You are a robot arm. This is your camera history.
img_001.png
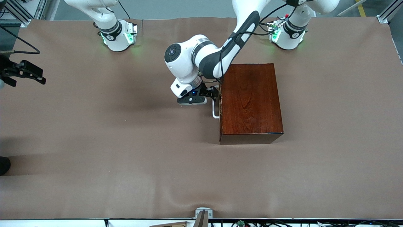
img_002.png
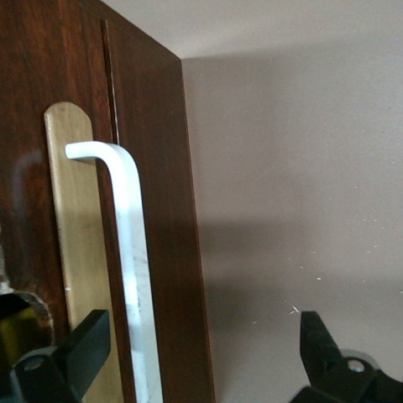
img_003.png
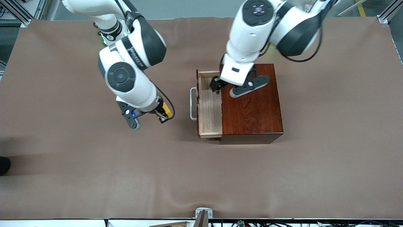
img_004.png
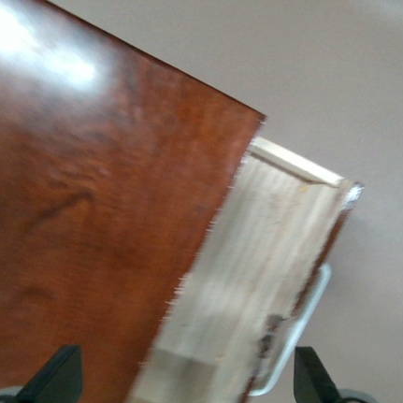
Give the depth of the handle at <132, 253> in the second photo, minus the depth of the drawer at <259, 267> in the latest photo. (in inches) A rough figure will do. -10 inches
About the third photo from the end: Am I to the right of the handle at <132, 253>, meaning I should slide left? yes
